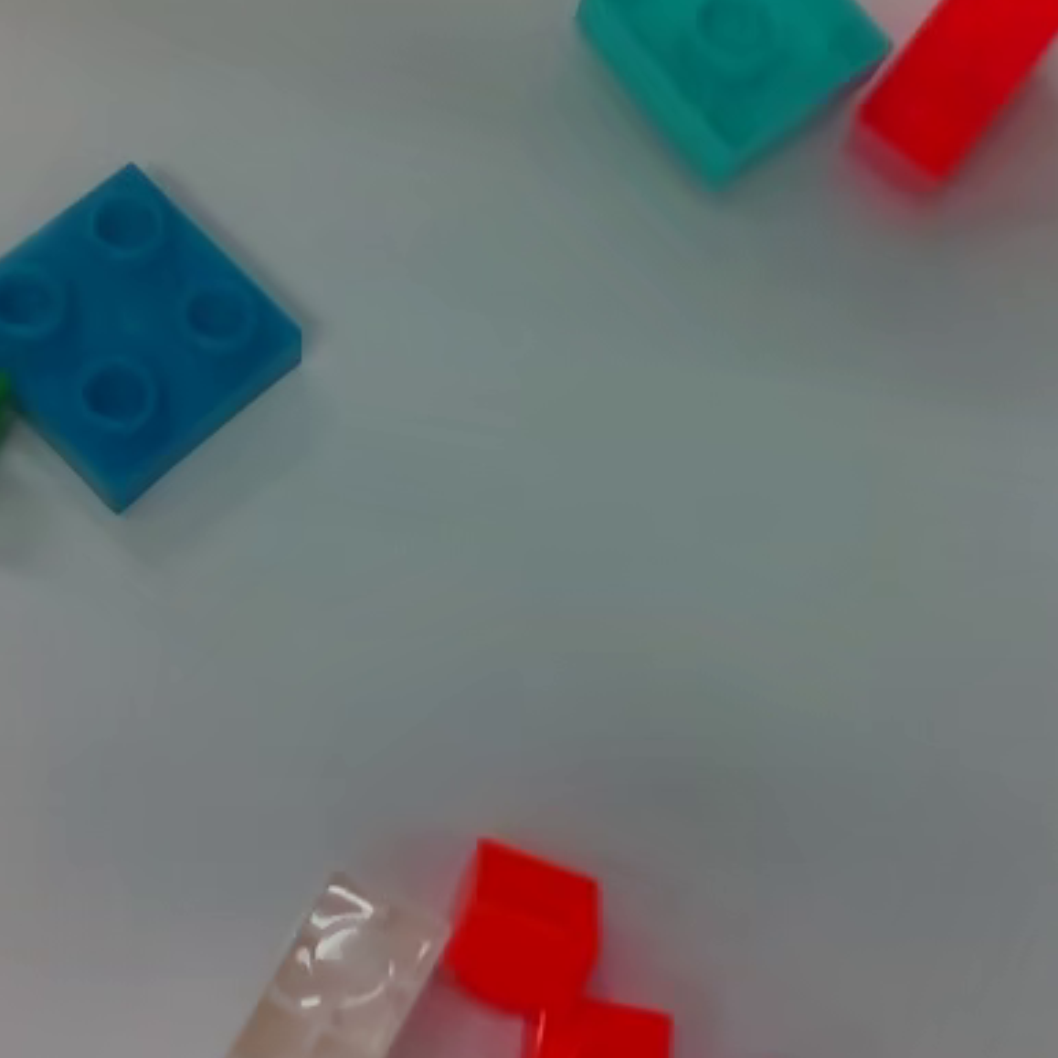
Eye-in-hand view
Q: If the red block at [1010, 4] is going to bump into the blue block at [127, 333] by moving sideways, it has to move which way in the picture, left or right?
A: left
Q: If the image were rotated by two quarter turns, would the red block at [1010, 4] sit on the right or left?
A: left
Q: Scanning this image left to right, as in English, would you reach the blue block at [127, 333] after or before the centre?
A: before
